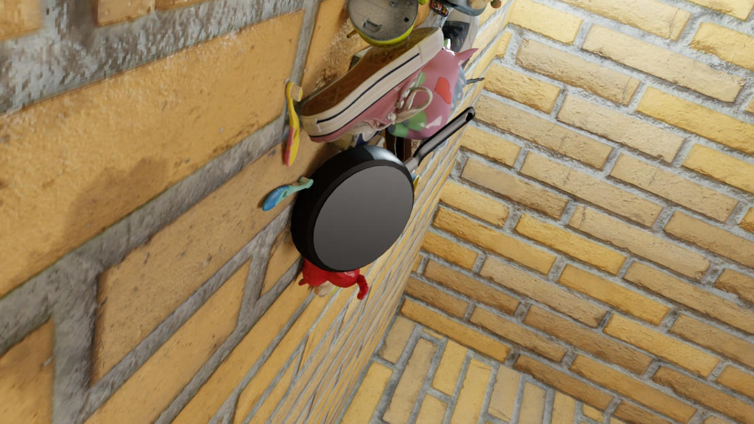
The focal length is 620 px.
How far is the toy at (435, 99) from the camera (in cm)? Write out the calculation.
Edges: (473, 48), (401, 138)
True span parallel to the image plane: about 19.7 cm
Span in pixels = sqrt((473 - 401)^2 + (138 - 48)^2) = 115 px
Depth = focal length * true span / span in pixels = 620 * 19.7 / 115 = 106.2 cm
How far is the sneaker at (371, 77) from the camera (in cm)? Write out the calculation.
Edges: (311, 140), (443, 37)
True span parallel to the image plane: about 20.9 cm
Span in pixels = sqrt((443 - 311)^2 + (140 - 37)^2) = 167 px
Depth = focal length * true span / span in pixels = 620 * 20.9 / 167 = 77.6 cm
